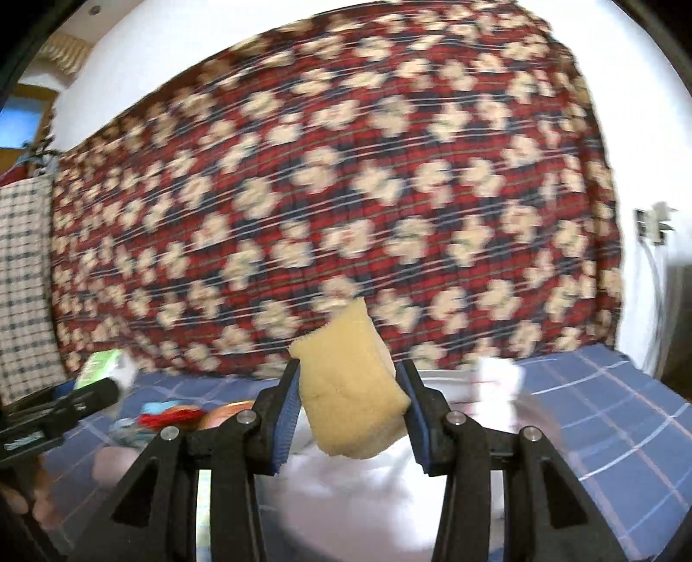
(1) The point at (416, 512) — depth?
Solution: It's 6.6 in away.
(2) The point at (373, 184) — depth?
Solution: It's 15.4 in away.
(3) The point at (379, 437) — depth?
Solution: It's 3.8 in away.
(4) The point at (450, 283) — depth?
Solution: It's 16.5 in away.
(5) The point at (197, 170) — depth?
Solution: It's 16.3 in away.
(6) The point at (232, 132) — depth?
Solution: It's 15.9 in away.
